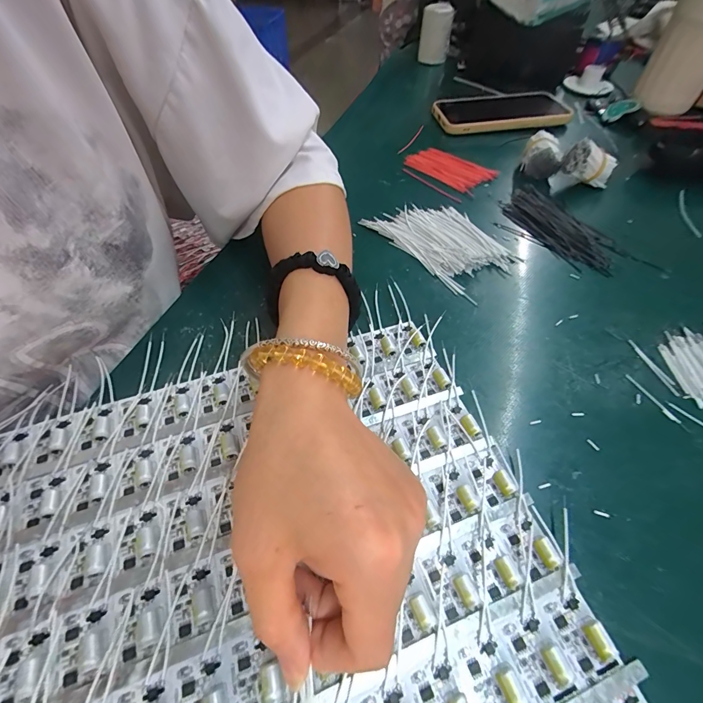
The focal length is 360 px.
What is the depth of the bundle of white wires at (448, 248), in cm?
31.9
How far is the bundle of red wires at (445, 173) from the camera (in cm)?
39.7
